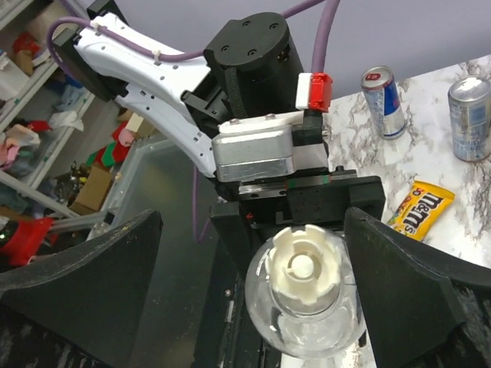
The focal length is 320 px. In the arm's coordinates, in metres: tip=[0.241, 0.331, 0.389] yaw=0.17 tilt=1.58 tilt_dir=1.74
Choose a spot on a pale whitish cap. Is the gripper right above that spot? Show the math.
Pale whitish cap: at (304, 260)
Going straight down, the gripper lands at: (388, 360)
Error right in the picture ≈ 0.022 m (measured parallel to the ground, though from here the point appears left of the landing spot)
Error up in the picture ≈ -0.025 m (measured parallel to the ground, though from here the point appears above the landing spot)
Picture right, in the arm's axes = (cos(yaw), sin(yaw)) = (cos(0.17), sin(0.17)) = (0.986, 0.169)
Picture up, in the arm's axes = (-sin(yaw), cos(yaw)) = (-0.169, 0.986)
Move = error right × picture right + error up × picture up = 0.022 × (0.986, 0.169) + (-0.025) × (-0.169, 0.986) = (0.026, -0.021) m
New position = tip + move = (0.241, 0.331) + (0.026, -0.021) = (0.267, 0.310) m
Distance to move = √(0.026² + (-0.021)²) = 0.033 m
Lined up (within 0.02 m)? 0.033 ≥ 0.02, so no
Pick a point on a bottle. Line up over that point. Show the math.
Bottle: at (301, 297)
Going straight down, the gripper lands at: (388, 360)
Error right in the picture ≈ 0.018 m (measured parallel to the ground, though from here the point appears left of the landing spot)
Error up in the picture ≈ -0.038 m (measured parallel to the ground, though from here the point appears above the landing spot)
Picture right, in the arm's axes = (cos(yaw), sin(yaw)) = (cos(0.17), sin(0.17)) = (0.986, 0.169)
Picture up, in the arm's axes = (-sin(yaw), cos(yaw)) = (-0.169, 0.986)
Move = error right × picture right + error up × picture up = 0.018 × (0.986, 0.169) + (-0.038) × (-0.169, 0.986) = (0.024, -0.034) m
New position = tip + move = (0.241, 0.331) + (0.024, -0.034) = (0.265, 0.297) m
Distance to move = √(0.024² + (-0.034)²) = 0.042 m
Lined up before moving (within 0.02 m)? 0.042 ≥ 0.02, so no
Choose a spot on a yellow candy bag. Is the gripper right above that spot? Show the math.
Yellow candy bag: at (425, 201)
Going straight down, the gripper lands at: (388, 360)
Error right in the picture ≈ 0.109 m
Error up in the picture ≈ 0.198 m
Picture right, in the arm's axes = (cos(yaw), sin(yaw)) = (cos(0.17), sin(0.17)) = (0.986, 0.169)
Picture up, in the arm's axes = (-sin(yaw), cos(yaw)) = (-0.169, 0.986)
Move = error right × picture right + error up × picture up = 0.109 × (0.986, 0.169) + 0.198 × (-0.169, 0.986) = (0.074, 0.214) m
New position = tip + move = (0.241, 0.331) + (0.074, 0.214) = (0.315, 0.545) m
Distance to move = √(0.074² + 0.214²) = 0.226 m
Lined up (within 0.02 m)? 0.226 ≥ 0.02, so no
